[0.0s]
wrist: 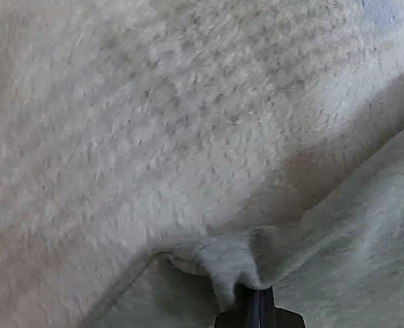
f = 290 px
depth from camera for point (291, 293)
Around 12 cm.

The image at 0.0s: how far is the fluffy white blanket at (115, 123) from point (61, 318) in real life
Around 9 cm.

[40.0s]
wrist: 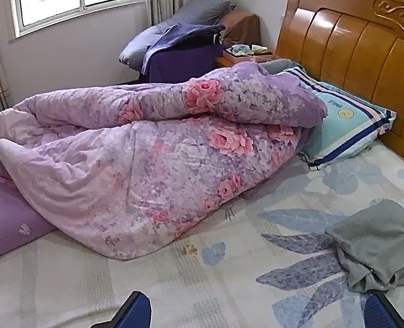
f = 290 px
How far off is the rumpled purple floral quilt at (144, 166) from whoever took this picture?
Around 76 cm.

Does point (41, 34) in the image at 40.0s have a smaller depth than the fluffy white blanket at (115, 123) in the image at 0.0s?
No.

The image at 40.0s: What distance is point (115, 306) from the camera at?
Around 56 cm.

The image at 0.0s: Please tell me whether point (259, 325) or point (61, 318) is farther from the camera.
Point (61, 318).

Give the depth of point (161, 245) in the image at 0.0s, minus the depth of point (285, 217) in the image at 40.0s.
-60 cm.

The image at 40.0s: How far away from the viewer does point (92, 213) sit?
Around 72 cm.

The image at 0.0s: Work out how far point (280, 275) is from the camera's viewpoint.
Around 11 cm.

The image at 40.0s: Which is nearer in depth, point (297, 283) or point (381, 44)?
Point (297, 283).

